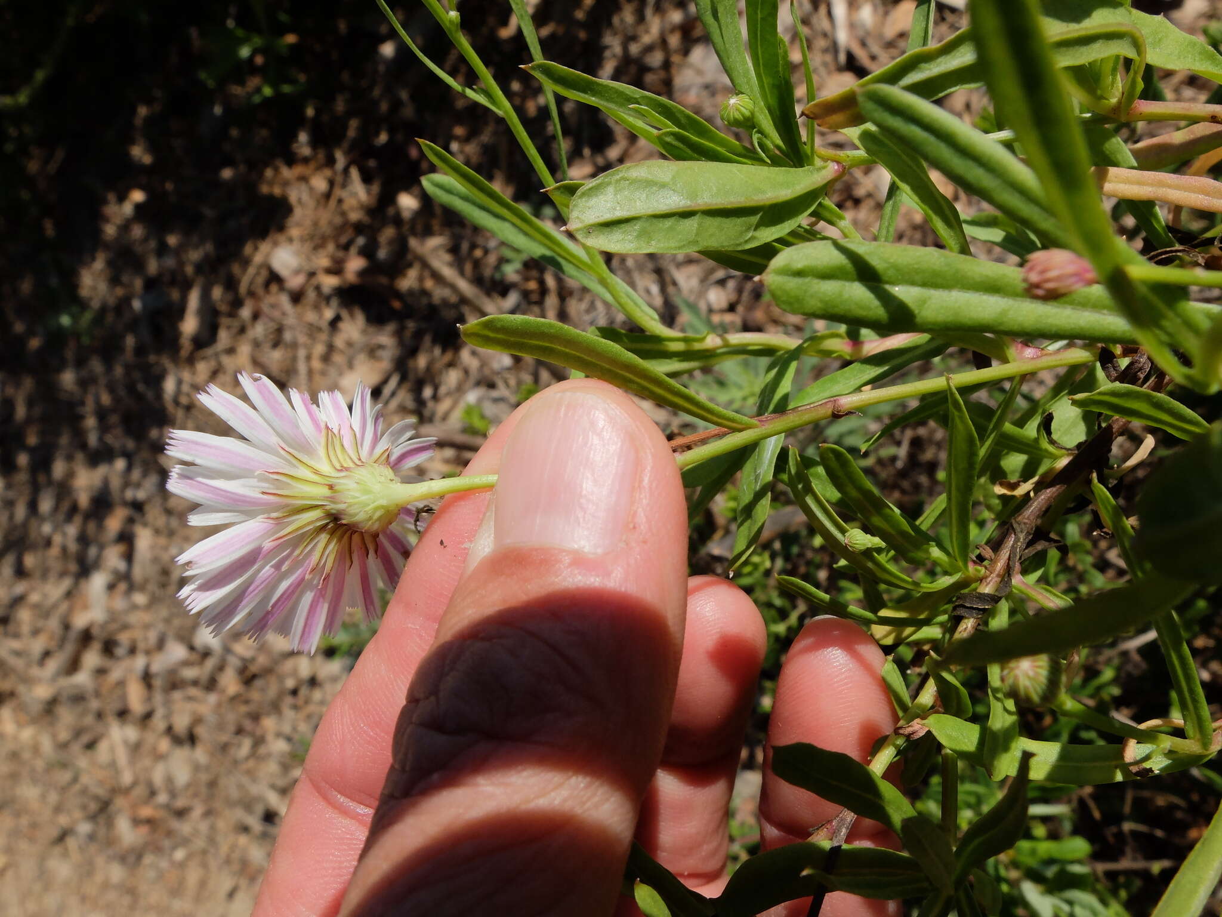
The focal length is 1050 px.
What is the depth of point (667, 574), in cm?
12.3
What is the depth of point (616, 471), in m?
0.122
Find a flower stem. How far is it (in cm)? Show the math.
Pixel: (875, 399)
Edge pixels: (677, 457), (1091, 351)
Apparent size = sqrt((1091 - 677)^2 + (457 - 351)^2) = 427 px
Real size ≈ 4.5 cm
Distance = focal length * real size / apparent size = 1050 * 4.5 / 427 = 11.1 cm
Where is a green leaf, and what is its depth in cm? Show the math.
Pixel: (932, 292)
Edge pixels: (768, 270), (1211, 311)
Apparent size = sqrt((1211 - 768)^2 + (311 - 270)^2) = 445 px
Real size ≈ 3.9 cm
Distance = focal length * real size / apparent size = 1050 * 3.9 / 445 = 9.2 cm
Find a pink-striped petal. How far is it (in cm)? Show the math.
Pixel: (221, 454)
Edge pixels: (166, 442), (291, 466)
Apparent size = sqrt((291 - 166)^2 + (466 - 442)^2) = 127 px
Real size ≈ 1.4 cm
Distance = focal length * real size / apparent size = 1050 * 1.4 / 127 = 11.6 cm
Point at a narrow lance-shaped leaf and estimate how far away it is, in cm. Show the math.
Pixel: (594, 362)
Edge pixels: (465, 325), (755, 423)
Apparent size = sqrt((755 - 465)^2 + (423 - 325)^2) = 306 px
Real size ≈ 3.1 cm
Distance = focal length * real size / apparent size = 1050 * 3.1 / 306 = 10.6 cm
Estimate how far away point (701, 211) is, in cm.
10.4
